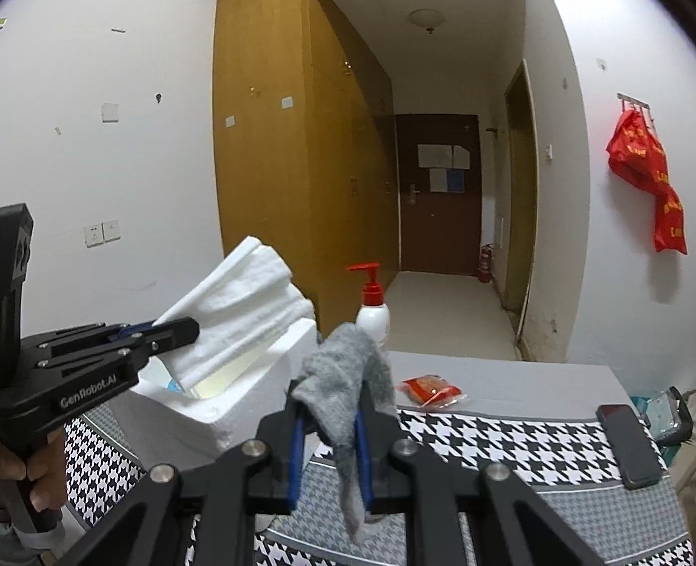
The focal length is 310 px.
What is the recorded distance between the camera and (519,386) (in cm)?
42.3

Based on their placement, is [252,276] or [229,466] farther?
[252,276]

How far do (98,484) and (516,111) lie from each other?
3.098m

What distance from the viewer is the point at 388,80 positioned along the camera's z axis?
10.243ft

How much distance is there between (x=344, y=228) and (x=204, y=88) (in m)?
1.241

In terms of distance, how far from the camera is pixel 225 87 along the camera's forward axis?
138.0 centimetres

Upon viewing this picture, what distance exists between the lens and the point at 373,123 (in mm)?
2509

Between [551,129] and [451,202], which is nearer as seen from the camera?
[551,129]

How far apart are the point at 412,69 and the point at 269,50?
249.3cm

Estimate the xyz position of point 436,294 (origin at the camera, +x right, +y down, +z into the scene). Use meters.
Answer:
(0.920, 0.109, 3.089)

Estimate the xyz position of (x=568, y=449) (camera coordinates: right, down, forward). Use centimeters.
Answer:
(29.5, 20.5, 27.6)

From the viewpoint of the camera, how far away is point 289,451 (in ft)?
0.242

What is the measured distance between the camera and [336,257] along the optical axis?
181.8cm

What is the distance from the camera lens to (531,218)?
90.40 inches

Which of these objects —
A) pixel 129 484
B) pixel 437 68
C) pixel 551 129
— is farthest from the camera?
pixel 437 68

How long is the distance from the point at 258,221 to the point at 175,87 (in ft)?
2.954

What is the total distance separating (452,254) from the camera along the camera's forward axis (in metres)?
3.719

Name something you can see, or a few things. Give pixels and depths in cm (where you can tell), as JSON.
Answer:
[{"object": "cloth", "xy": [238, 310], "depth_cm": 20.6}, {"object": "red packet", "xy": [433, 388], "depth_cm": 40.8}, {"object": "pump bottle", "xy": [373, 310], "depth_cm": 38.5}, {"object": "dark phone", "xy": [627, 445]}]
